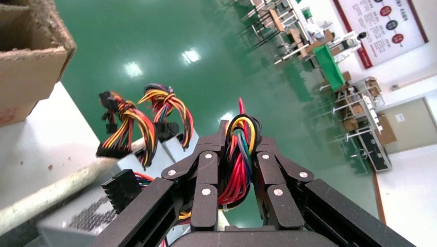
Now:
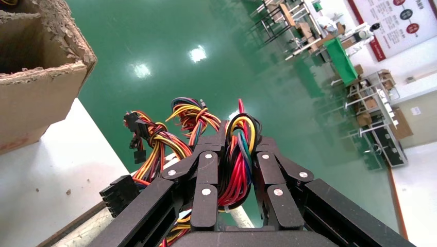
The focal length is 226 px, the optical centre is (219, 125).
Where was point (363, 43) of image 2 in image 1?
[351, 51]
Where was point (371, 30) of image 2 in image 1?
[358, 38]
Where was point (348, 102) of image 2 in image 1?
[335, 107]
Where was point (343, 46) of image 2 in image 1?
[332, 53]
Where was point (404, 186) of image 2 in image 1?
[388, 190]
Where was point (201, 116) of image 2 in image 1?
[168, 100]
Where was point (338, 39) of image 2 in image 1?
[327, 46]
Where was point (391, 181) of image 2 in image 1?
[376, 186]
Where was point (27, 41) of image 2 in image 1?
[17, 30]
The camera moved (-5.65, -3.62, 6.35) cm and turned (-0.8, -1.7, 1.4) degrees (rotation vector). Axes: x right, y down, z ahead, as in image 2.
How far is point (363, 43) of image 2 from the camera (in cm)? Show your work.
Same point in image 1: (351, 51)
Lens distortion: small
With the camera's turn undone = (351, 51) rotated by (0.8, 1.7, -1.4) degrees = (359, 43)
Parallax in x = 359 - 363 = -4 px, too small to triangulate
Depth by eye ≈ 488.8 cm
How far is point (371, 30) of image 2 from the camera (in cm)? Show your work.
Same point in image 1: (358, 38)
Lens distortion: small
With the camera's turn undone = (358, 38) rotated by (0.8, 1.7, -1.4) degrees = (366, 29)
Parallax in x = 366 - 371 = -5 px, too small to triangulate
Depth by eye ≈ 485.9 cm
